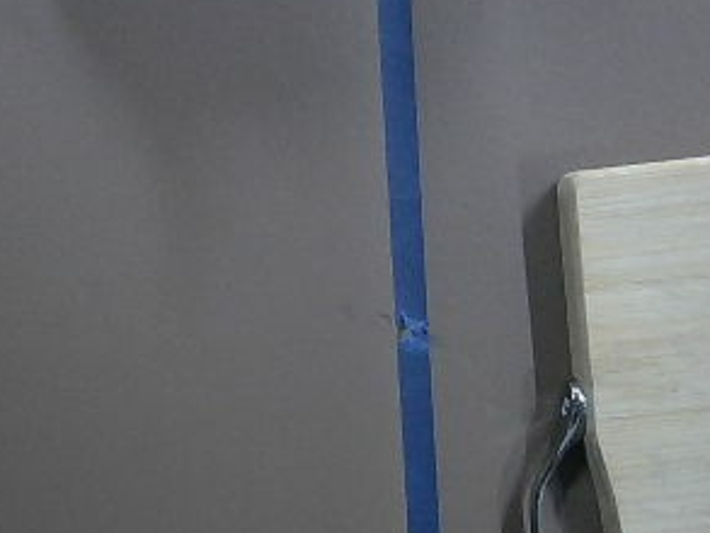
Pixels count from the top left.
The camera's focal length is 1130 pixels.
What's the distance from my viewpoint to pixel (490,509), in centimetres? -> 34.7cm
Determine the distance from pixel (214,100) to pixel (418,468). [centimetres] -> 12.8cm
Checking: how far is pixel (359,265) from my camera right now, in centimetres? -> 34.3cm
